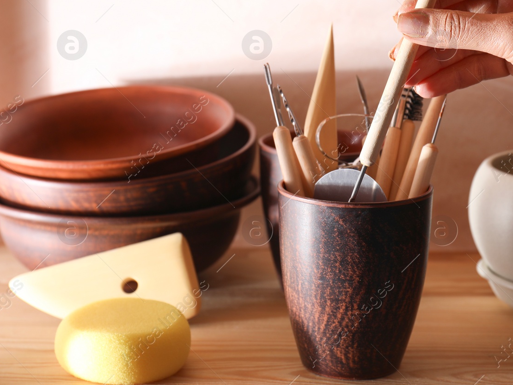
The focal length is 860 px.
What's the distance to the tool holder cup at [353, 280] from the camera position? Don't use digits.
forty-nine centimetres
Give me the range from the camera to the clay tool at [397, 77]. Don't use digits.
forty-eight centimetres
please estimate depth for the pointed wooden tool at [116, 278]
Don't use digits.
fifty-six centimetres
